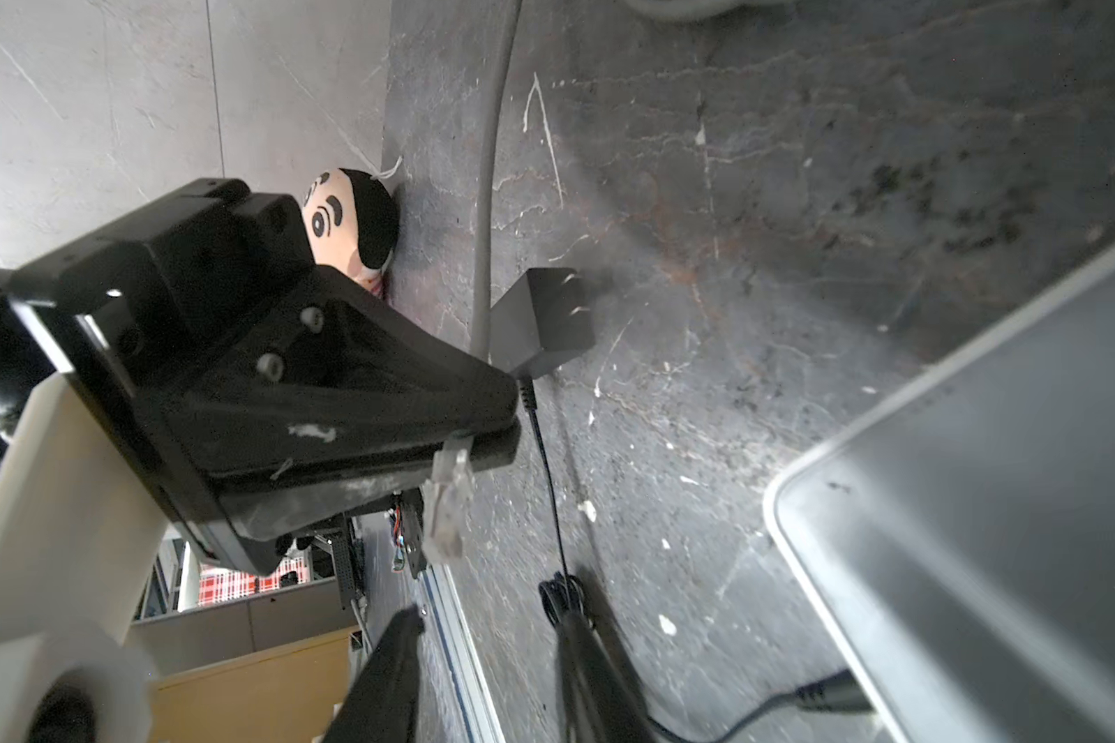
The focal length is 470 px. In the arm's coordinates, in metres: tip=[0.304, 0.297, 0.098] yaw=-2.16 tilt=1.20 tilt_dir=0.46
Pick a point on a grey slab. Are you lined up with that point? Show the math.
Grey slab: pixel (1006, 524)
Spot straight below the gripper: (483, 632)
Gap right in the image: about 0.054 m
Gap up in the image: about 0.027 m
Image right, in the arm's axes = (cos(yaw), sin(yaw)) = (cos(-2.16), sin(-2.16)) = (-0.556, -0.831)
Image up, in the arm's axes = (-sin(yaw), cos(yaw)) = (0.831, -0.556)
Move = gap right * image right + gap up * image up = 0.054 * (-0.556, -0.831) + 0.027 * (0.831, -0.556) = (-0.008, -0.060) m
Goal = tip + move = (0.304, 0.297) + (-0.008, -0.060) = (0.296, 0.237) m
Distance to move = sqrt((-0.008)^2 + (-0.060)^2) = 0.061 m
Lined up (within 0.02 m)? 0.061 >= 0.02, so no
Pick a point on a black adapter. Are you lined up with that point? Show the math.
Black adapter: pixel (542, 322)
Spot straight below the gripper: (483, 632)
Gap right in the image: about -0.075 m (measured in the arm's xy plane; from this camera angle, the point appears right of the landing spot)
Gap up in the image: about 0.068 m
Image right, in the arm's axes = (cos(yaw), sin(yaw)) = (cos(-2.16), sin(-2.16)) = (-0.556, -0.831)
Image up, in the arm's axes = (-sin(yaw), cos(yaw)) = (0.831, -0.556)
Move = gap right * image right + gap up * image up = -0.075 * (-0.556, -0.831) + 0.068 * (0.831, -0.556) = (0.098, 0.025) m
Goal = tip + move = (0.304, 0.297) + (0.098, 0.025) = (0.402, 0.322) m
Distance to move = sqrt(0.098^2 + 0.025^2) = 0.101 m
Lined up (within 0.02 m)? 0.101 >= 0.02, so no
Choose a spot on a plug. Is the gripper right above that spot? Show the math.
Plug: pixel (451, 507)
Spot straight below the gripper: (483, 632)
Gap right in the image: about -0.021 m
Gap up in the image: about 0.019 m
Image right, in the arm's axes = (cos(yaw), sin(yaw)) = (cos(-2.16), sin(-2.16)) = (-0.556, -0.831)
Image up, in the arm's axes = (-sin(yaw), cos(yaw)) = (0.831, -0.556)
Move = gap right * image right + gap up * image up = -0.021 * (-0.556, -0.831) + 0.019 * (0.831, -0.556) = (0.027, 0.007) m
Goal = tip + move = (0.304, 0.297) + (0.027, 0.007) = (0.331, 0.304) m
Distance to move = sqrt(0.027^2 + 0.007^2) = 0.028 m
Lined up (within 0.02 m)? 0.028 >= 0.02, so no
